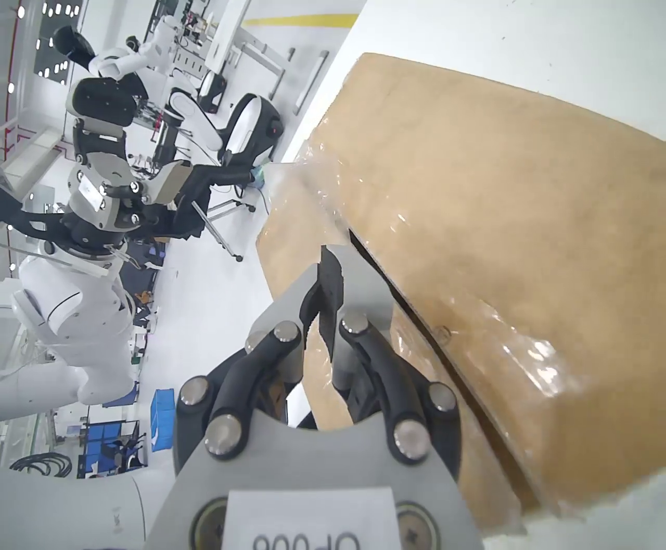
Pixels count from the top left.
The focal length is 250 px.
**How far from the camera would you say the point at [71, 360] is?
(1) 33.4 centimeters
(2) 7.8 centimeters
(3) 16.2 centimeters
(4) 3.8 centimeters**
(1)

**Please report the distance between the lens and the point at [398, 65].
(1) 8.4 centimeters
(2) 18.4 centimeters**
(2)

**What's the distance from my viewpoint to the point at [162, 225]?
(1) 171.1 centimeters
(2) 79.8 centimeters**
(1)

